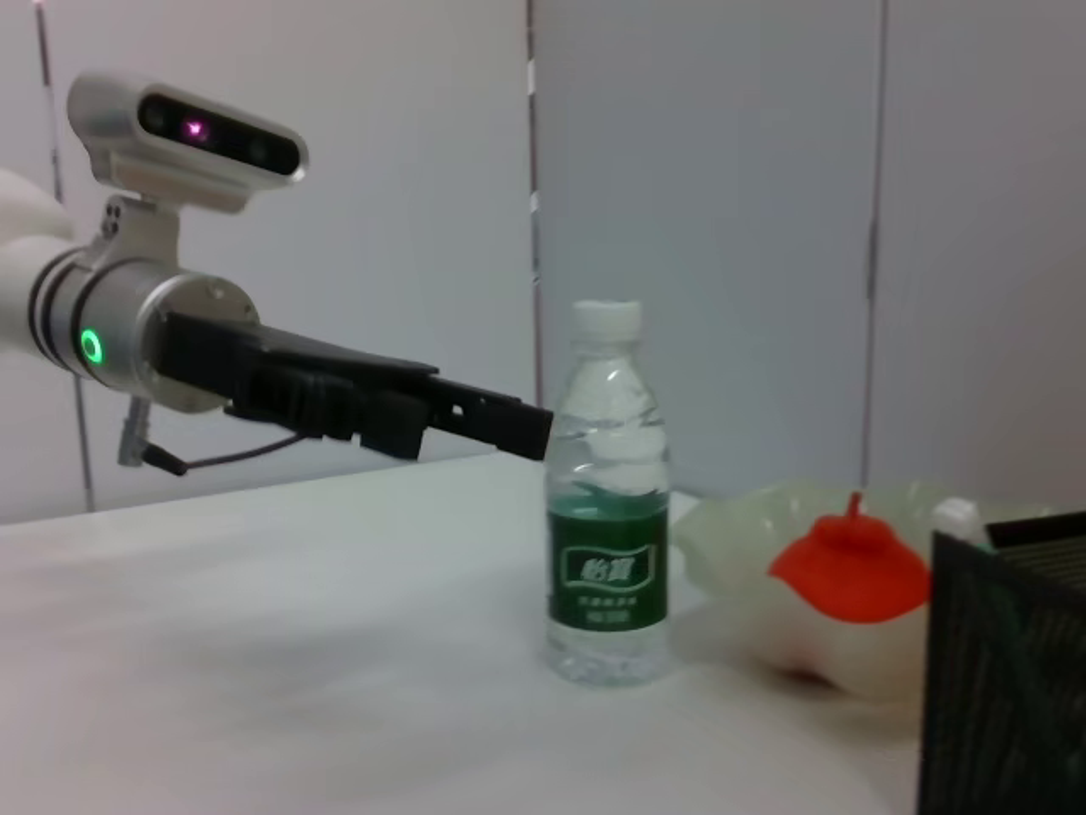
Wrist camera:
Which side edge of the frame is the fruit plate located at (730, 535) farthest from: right or left?
Answer:
left
To move the fruit plate located at (730, 535) toward the frame edge it is already nearest, should the wrist yaw right or left?
Answer:
left
